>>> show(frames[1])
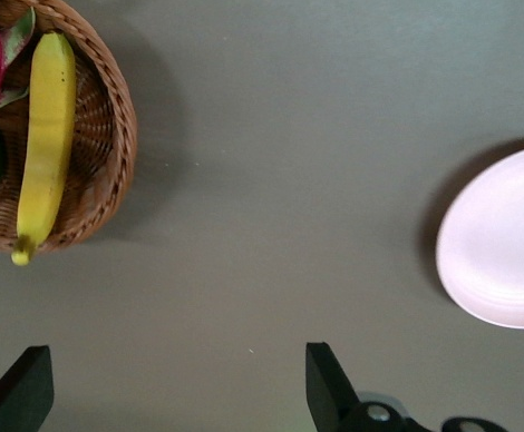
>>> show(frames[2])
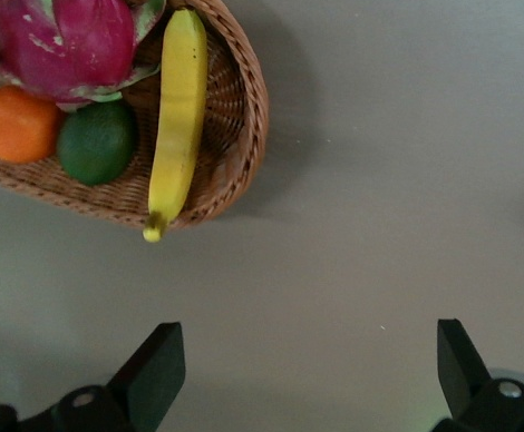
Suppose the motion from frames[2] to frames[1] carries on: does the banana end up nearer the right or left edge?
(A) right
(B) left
B
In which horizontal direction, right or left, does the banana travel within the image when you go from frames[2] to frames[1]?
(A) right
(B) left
B
